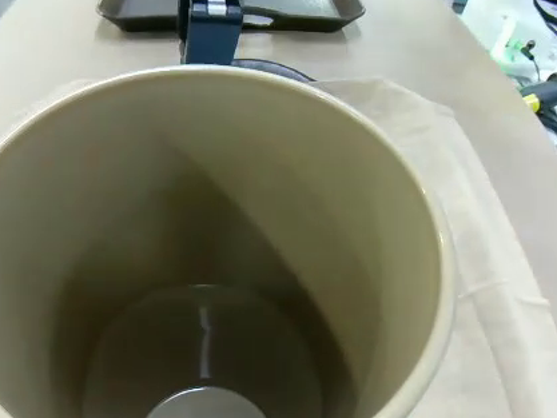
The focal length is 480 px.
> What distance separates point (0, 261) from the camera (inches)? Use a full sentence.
Along the camera's viewing axis, point (0, 261) is 3.8 inches out.
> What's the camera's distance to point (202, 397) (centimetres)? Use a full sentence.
In camera coordinates, point (202, 397) has a depth of 17.9 centimetres.
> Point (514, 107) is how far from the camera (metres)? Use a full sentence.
Point (514, 107) lies at roughly 0.448 metres from the camera.
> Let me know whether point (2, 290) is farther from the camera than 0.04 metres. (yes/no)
yes
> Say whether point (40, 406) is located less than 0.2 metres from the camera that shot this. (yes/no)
yes
